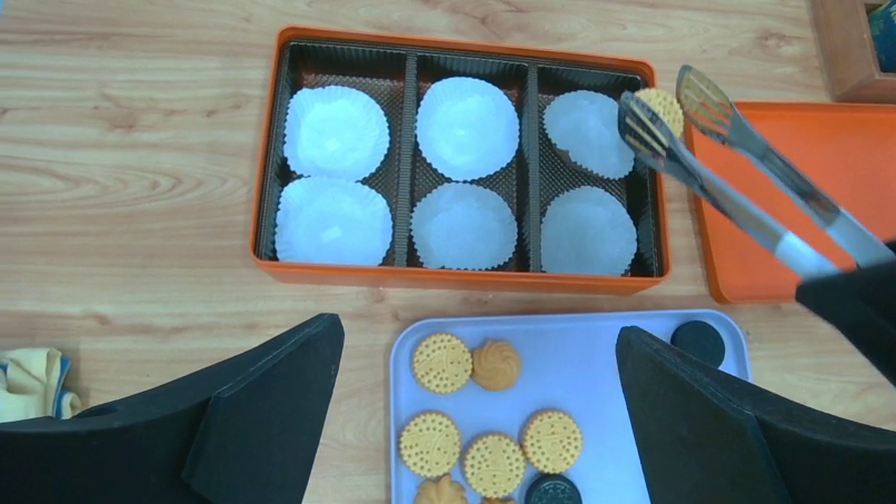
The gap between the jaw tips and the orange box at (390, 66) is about 33.8 cm.
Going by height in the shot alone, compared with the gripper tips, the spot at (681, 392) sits lower.
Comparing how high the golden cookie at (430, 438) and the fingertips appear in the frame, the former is lower.
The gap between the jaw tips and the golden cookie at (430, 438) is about 24.6 cm.
